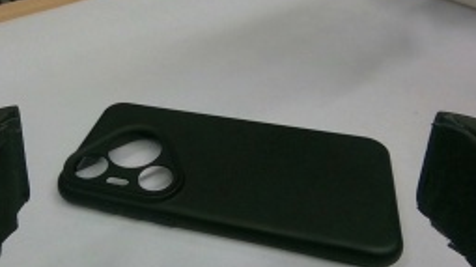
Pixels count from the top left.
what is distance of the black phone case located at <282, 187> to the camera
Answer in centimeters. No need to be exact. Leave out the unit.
20

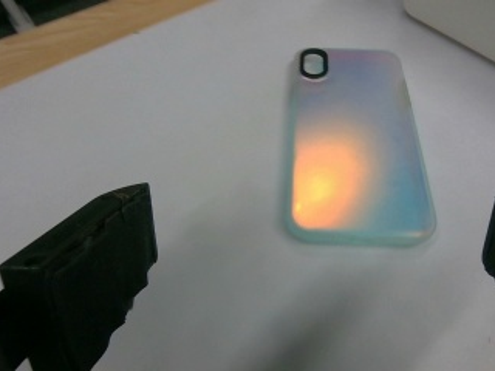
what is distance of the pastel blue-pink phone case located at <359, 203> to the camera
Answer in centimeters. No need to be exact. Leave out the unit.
18

